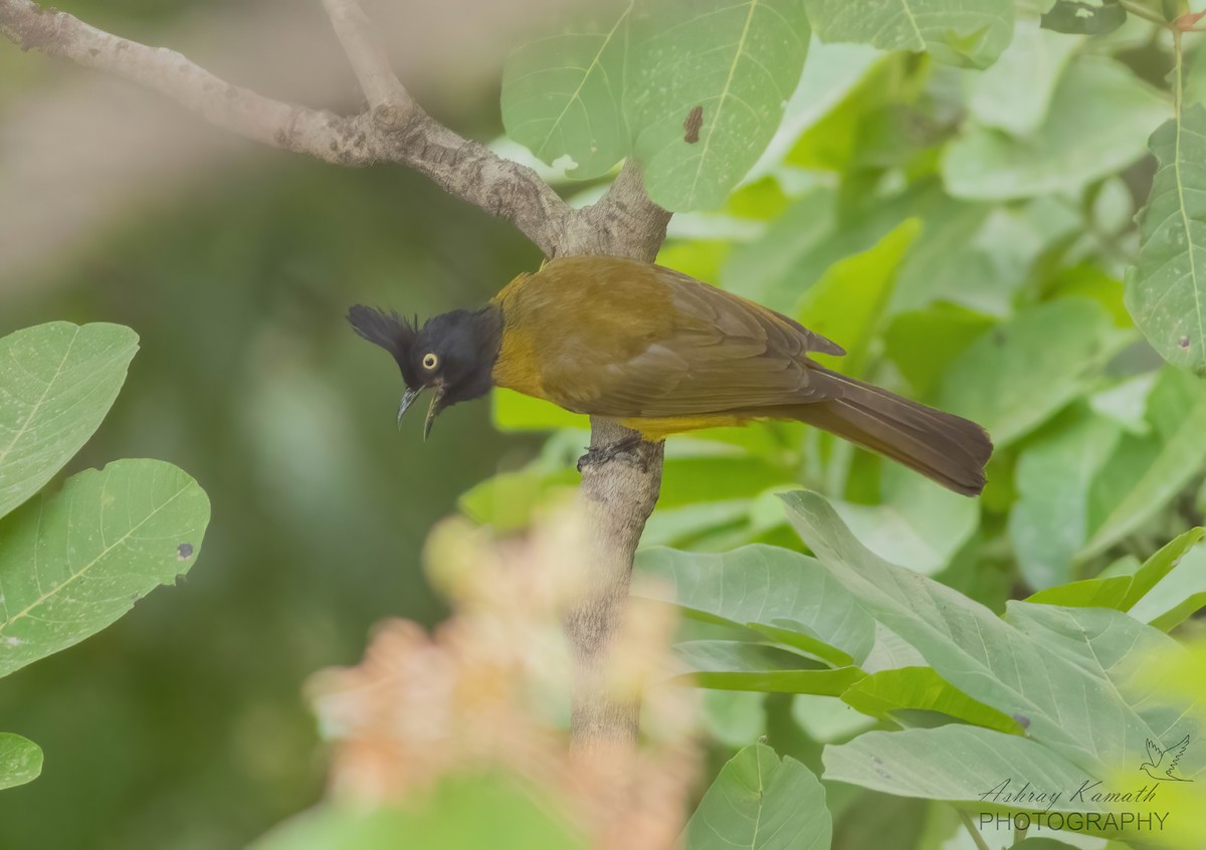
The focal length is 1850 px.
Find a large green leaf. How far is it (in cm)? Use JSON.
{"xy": [960, 768], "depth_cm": 52.1}
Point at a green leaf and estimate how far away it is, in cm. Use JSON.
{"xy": [1012, 653], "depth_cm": 55.3}
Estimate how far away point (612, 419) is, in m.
0.77
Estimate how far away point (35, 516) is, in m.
0.53
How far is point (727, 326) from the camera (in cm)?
77.7
